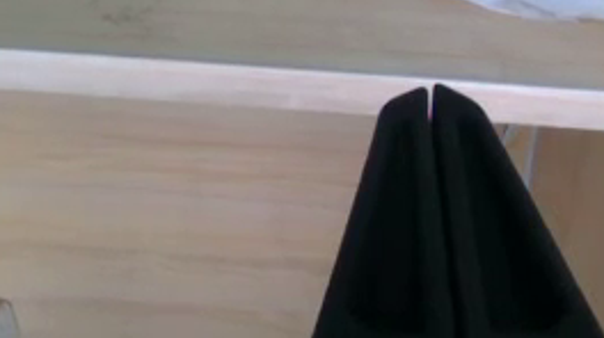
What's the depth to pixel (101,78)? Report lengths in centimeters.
28.6 centimeters
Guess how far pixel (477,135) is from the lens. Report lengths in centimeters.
9.3 centimeters
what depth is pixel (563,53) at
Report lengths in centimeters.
28.6 centimeters
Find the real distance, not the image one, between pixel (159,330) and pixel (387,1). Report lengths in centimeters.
91.2 centimeters
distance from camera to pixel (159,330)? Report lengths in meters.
1.142 meters
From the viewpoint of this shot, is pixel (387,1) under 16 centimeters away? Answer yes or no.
no
